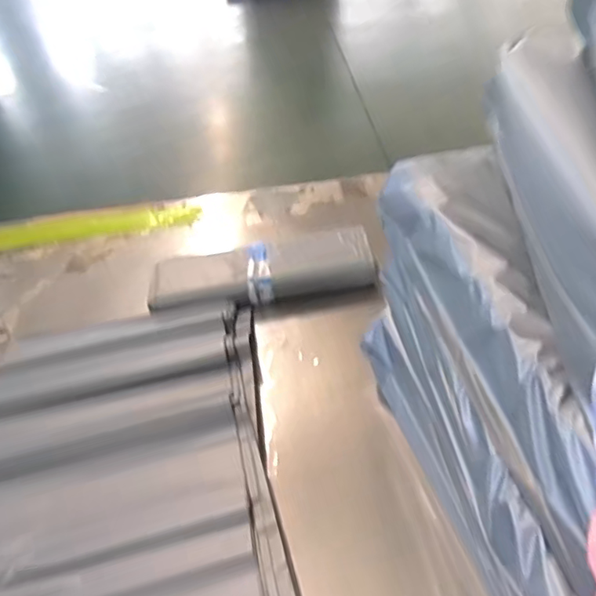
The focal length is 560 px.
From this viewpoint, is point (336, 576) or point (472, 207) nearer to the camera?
point (472, 207)

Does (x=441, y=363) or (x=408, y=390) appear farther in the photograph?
(x=408, y=390)

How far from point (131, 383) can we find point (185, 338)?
11.7 cm

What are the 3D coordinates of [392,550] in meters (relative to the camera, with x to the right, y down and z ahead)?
(0.102, 0.273, 0.609)

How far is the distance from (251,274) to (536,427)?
610 mm

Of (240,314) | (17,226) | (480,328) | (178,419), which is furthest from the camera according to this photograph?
(17,226)

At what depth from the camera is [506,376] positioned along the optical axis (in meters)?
0.406

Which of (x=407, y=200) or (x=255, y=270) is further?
(x=255, y=270)

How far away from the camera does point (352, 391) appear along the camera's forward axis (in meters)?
0.820

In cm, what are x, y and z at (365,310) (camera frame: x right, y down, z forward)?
(11.0, 2.1, 91.6)

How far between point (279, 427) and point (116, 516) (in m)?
0.233

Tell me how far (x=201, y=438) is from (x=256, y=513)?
0.181 metres

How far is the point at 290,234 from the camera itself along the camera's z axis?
1.089 metres

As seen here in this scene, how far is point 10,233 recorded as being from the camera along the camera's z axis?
44.95 inches

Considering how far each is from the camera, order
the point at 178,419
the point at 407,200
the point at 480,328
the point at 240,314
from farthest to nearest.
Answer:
the point at 240,314 > the point at 178,419 > the point at 407,200 > the point at 480,328

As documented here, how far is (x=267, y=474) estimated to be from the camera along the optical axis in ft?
2.253

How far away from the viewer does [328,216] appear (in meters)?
1.141

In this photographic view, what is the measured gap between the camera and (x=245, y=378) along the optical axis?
2.563 ft

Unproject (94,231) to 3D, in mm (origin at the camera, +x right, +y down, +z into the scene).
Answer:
(-408, -133, 1130)

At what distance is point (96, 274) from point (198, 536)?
21.69 inches

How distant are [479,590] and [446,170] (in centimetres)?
42.5

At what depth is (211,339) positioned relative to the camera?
0.854 metres

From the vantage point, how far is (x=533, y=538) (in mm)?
402
